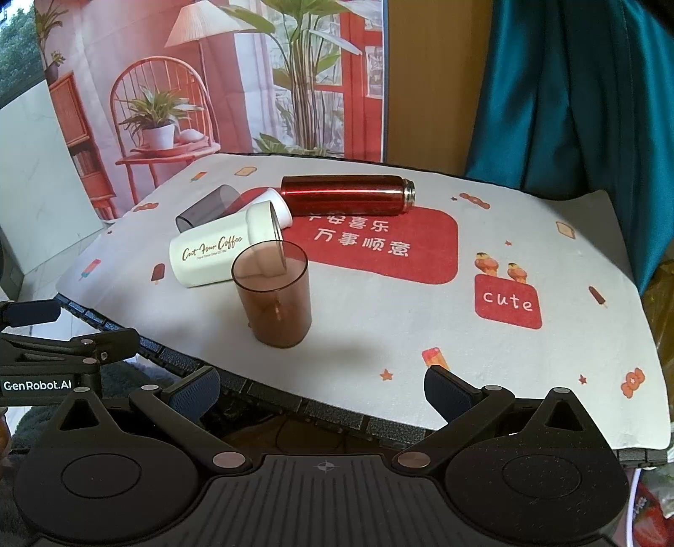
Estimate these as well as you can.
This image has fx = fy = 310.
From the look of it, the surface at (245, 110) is 77.3 cm from the camera.
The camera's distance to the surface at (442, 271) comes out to 38.4 cm.
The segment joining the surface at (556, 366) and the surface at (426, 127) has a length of 58.1 cm.
